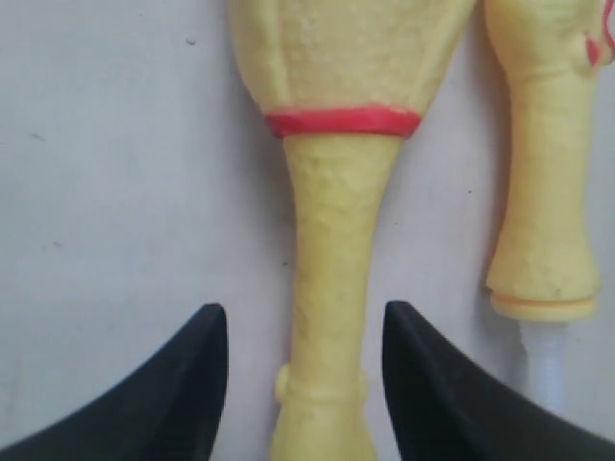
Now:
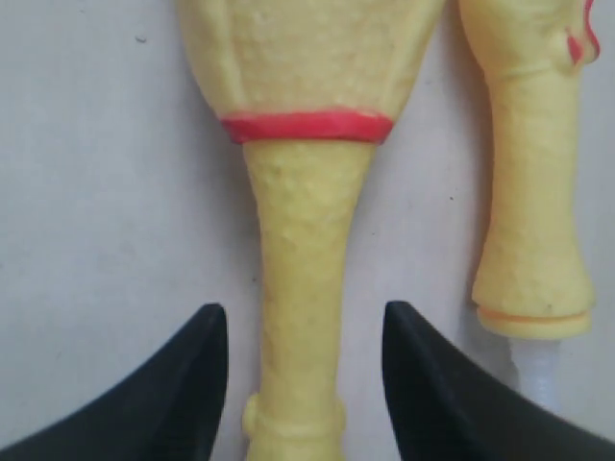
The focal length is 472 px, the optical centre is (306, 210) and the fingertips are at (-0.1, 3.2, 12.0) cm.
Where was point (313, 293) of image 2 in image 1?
[344, 272]
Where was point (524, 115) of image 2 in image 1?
[542, 113]
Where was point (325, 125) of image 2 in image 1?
[361, 119]
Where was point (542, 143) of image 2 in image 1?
[558, 140]
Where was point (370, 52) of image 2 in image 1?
[403, 54]
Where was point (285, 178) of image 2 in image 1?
[323, 167]
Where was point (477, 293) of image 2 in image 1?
[491, 279]
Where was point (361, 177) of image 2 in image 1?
[390, 168]
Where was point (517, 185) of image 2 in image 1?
[533, 179]
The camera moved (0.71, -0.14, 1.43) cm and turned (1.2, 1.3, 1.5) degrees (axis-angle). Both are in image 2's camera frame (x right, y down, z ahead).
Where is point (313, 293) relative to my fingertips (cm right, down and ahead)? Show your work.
Same point in image 1: (344, 272)
Lens distortion: small
Corrected for the turn = (344, 272) rotated by (-1.2, -1.3, -1.5) degrees = (335, 281)
Parallax in x = 335 - 313 = 22 px
Pixels from centre = 335 - 306 = 29 px
Depth = (focal length × move right - pixels from centre × move ahead) / parallax = (472 × 0.71 - 29 × 1.43) / 22 = (335.12 - 41.47) / 22 = 293.65 / 22 = 13.3 cm
Right of the camera = (x - centre x) × depth / focal length = (313 - 306) × 13.3 / 472 = 0.2 cm
Down from the camera = (y - centre y) × depth / focal length = (293 - 210) × 13.3 / 472 = 2.3 cm
From the fingertips = (right, down, depth) - fingertips = (0.2, 2.3, 13.3) - (-0.1, 3.2, 12.0) = (0.3, -0.9, 1.3) cm
Would the fingertips close on that exact spot? no
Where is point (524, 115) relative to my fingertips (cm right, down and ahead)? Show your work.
Same point in image 1: (542, 113)
Lens distortion: small
Corrected for the turn = (542, 113) rotated by (-1.2, -1.3, -1.5) degrees = (525, 118)
Parallax in y = 118 - 115 = 3 px, too small to triangulate
Depth ≈ 16.6 cm
Right of the camera = (x - centre x) × depth / focal length = (524 - 306) × 16.6 / 472 = 7.7 cm
Down from the camera = (y - centre y) × depth / focal length = (115 - 210) × 16.6 / 472 = -3.3 cm
From the fingertips = (right, down, depth) - fingertips = (7.7, -3.3, 16.6) - (-0.1, 3.2, 12.0) = (7.8, -6.5, 4.6) cm
Would the fingertips close on that exact spot? no
